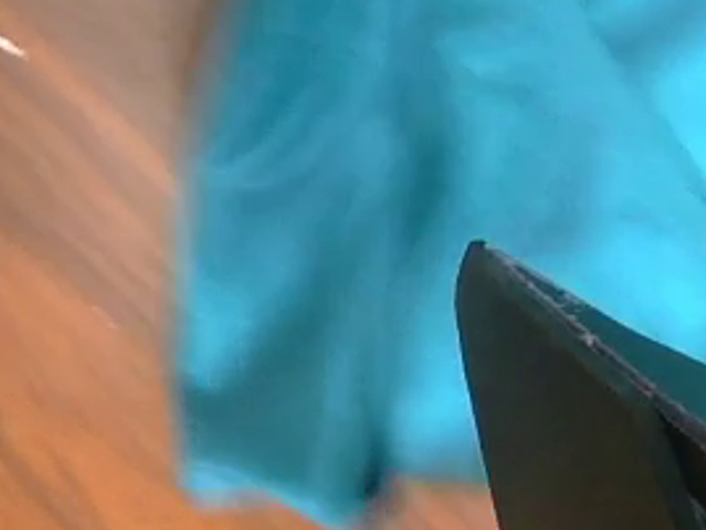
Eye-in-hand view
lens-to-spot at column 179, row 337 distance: 23.6 cm
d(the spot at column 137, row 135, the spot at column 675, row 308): 11.8 cm
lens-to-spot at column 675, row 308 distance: 22.5 cm
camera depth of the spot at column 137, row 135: 21.8 cm
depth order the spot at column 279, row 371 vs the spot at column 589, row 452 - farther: the spot at column 279, row 371
